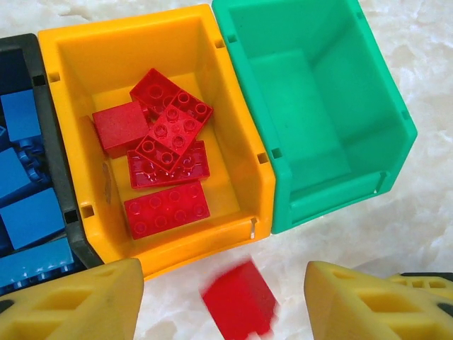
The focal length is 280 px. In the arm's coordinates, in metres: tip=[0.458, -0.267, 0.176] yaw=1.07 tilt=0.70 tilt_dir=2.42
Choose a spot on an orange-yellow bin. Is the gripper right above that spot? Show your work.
Orange-yellow bin: pixel (95, 61)
Going straight down, the gripper lands at: (193, 253)
Gap right in the image ≈ -0.080 m
Gap up in the image ≈ 0.138 m
Image right, in the arm's axes = (cos(yaw), sin(yaw)) = (cos(1.07), sin(1.07)) = (0.480, 0.877)
Image up, in the arm's axes = (-sin(yaw), cos(yaw)) = (-0.877, 0.480)
Move = gap right × image right + gap up × image up = -0.080 × (0.480, 0.877) + 0.138 × (-0.877, 0.480) = (-0.159, -0.004) m
New position = tip + move = (0.458, -0.267) + (-0.159, -0.004) = (0.299, -0.271) m
Distance to move = √((-0.159)² + (-0.004)²) = 0.159 m
Lined up (within 0.02 m)? 0.159 ≥ 0.02, so no
